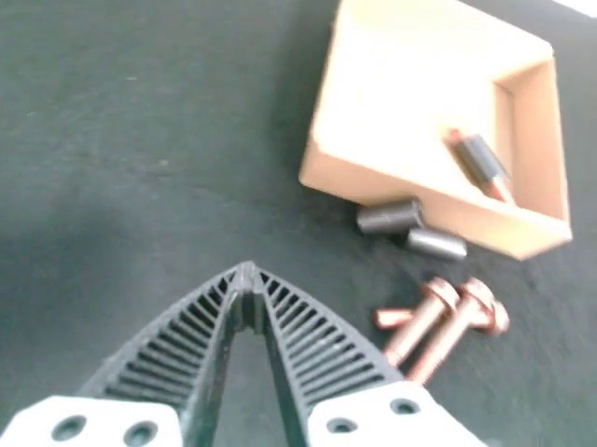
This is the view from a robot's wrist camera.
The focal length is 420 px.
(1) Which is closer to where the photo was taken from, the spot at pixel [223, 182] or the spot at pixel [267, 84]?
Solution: That's the spot at pixel [223, 182].
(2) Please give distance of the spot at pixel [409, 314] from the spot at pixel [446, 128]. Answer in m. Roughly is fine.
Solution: 0.14 m
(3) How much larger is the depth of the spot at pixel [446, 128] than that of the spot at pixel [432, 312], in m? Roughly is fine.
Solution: Around 0.07 m, I think.
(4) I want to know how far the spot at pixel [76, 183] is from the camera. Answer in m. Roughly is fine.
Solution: About 0.23 m.
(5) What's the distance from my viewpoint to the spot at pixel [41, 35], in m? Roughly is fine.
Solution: Roughly 0.27 m.
